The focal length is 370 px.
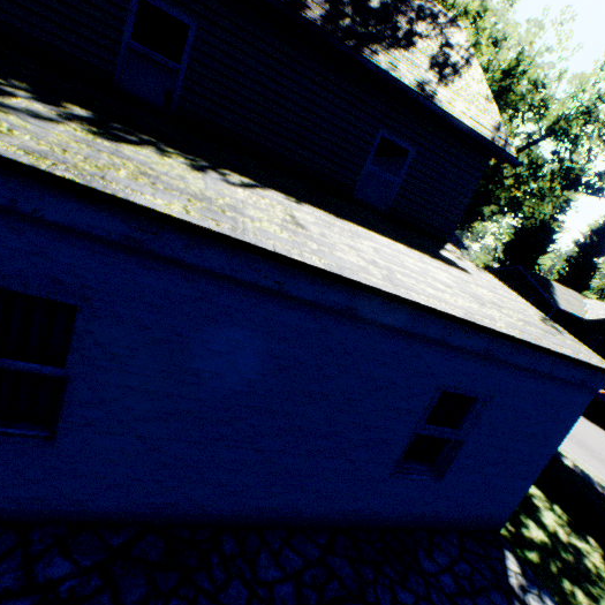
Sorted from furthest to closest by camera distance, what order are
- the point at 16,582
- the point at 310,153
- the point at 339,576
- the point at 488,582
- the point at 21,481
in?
1. the point at 310,153
2. the point at 488,582
3. the point at 339,576
4. the point at 21,481
5. the point at 16,582

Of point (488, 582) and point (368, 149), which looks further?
point (368, 149)

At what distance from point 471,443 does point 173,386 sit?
4299 millimetres

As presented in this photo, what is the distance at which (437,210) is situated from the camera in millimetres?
9421

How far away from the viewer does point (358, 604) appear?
13.4ft

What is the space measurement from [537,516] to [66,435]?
8718mm

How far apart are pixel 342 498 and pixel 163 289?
12.1 ft

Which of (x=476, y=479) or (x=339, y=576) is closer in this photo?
(x=339, y=576)

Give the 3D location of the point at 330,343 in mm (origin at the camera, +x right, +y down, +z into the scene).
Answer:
(309, 463, 3980)

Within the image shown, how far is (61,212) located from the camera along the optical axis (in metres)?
2.87

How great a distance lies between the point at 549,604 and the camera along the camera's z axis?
201 inches

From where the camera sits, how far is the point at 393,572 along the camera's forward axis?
15.4 feet

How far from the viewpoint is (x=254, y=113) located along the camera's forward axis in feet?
24.9

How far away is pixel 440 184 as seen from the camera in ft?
30.2

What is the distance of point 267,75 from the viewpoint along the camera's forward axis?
24.4 feet

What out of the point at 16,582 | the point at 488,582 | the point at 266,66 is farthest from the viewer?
the point at 266,66

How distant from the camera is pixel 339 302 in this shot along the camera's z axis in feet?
12.4

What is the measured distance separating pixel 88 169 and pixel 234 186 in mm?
1913

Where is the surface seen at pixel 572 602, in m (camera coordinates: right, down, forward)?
(4.24, 4.71, 5.32)

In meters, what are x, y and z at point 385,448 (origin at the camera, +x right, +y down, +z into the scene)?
(1.12, 1.97, 4.78)

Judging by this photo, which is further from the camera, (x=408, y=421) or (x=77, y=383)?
(x=408, y=421)

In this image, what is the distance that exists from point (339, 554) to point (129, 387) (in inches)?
138

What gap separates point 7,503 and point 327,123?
800 centimetres
